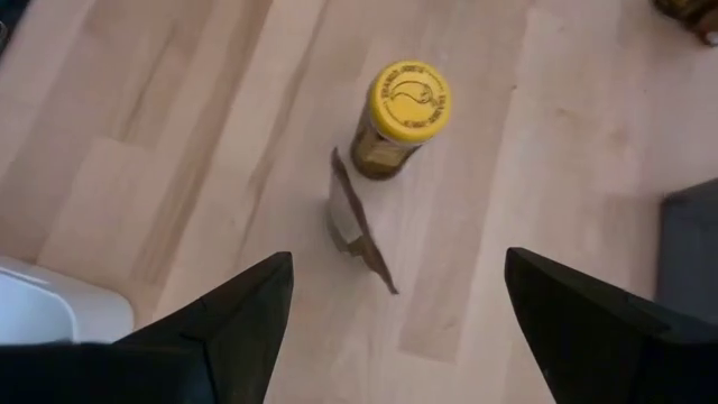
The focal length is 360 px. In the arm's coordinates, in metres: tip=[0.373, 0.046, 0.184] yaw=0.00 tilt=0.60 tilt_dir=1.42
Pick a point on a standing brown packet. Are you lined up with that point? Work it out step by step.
Standing brown packet: at (358, 229)
Spot straight below the gripper: (350, 280)
Error right in the image ≈ -0.003 m
Error up in the image ≈ 0.026 m
Image right, in the arm's axes = (cos(yaw), sin(yaw)) = (cos(0.00), sin(0.00)) = (1.000, 0.000)
Image up, in the arm's axes = (-sin(yaw), cos(yaw)) = (0.000, 1.000)
Move = error right * image right + error up * image up = -0.003 * (1.000, 0.000) + 0.026 * (0.000, 1.000) = (-0.003, 0.026) m
Goal = tip + move = (0.373, 0.046) + (-0.003, 0.026) = (0.370, 0.072) m
Distance to move = sqrt((-0.003)^2 + 0.026^2) = 0.026 m
Lined up (within 0.02 m)? 0.026 >= 0.02, so no
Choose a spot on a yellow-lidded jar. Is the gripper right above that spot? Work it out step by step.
Yellow-lidded jar: at (405, 110)
Spot straight below the gripper: (350, 280)
Error right in the image ≈ 0.022 m
Error up in the image ≈ 0.093 m
Image right, in the arm's axes = (cos(yaw), sin(yaw)) = (cos(0.00), sin(0.00)) = (1.000, 0.000)
Image up, in the arm's axes = (-sin(yaw), cos(yaw)) = (0.000, 1.000)
Move = error right * image right + error up * image up = 0.022 * (1.000, 0.000) + 0.093 * (0.000, 1.000) = (0.022, 0.093) m
Goal = tip + move = (0.373, 0.046) + (0.022, 0.093) = (0.395, 0.139) m
Distance to move = sqrt(0.022^2 + 0.093^2) = 0.096 m
Lined up (within 0.02 m)? 0.096 >= 0.02, so no
